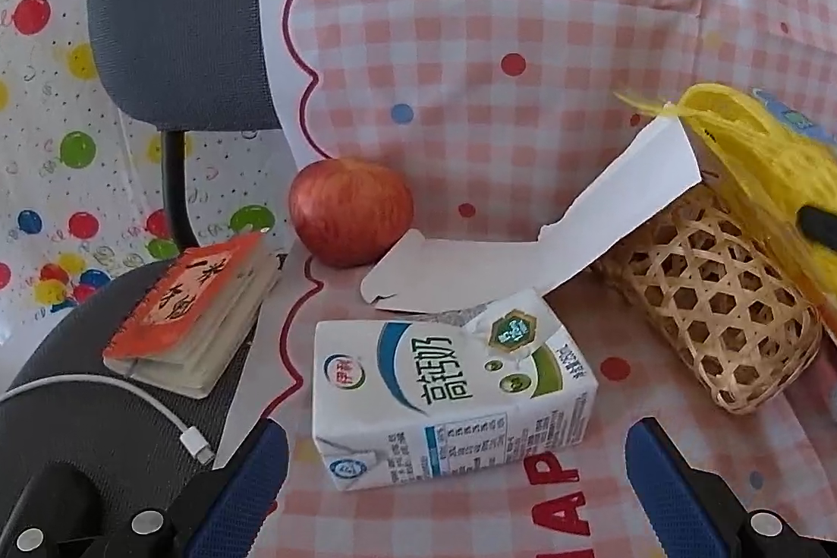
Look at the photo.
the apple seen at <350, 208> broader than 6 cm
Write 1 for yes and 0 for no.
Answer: 1
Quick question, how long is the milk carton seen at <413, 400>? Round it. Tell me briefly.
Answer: close to 10 cm
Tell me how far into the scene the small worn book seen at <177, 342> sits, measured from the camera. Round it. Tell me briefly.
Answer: Looks like 20 cm.
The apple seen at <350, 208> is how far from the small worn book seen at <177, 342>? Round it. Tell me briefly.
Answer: Estimated: 13 cm.
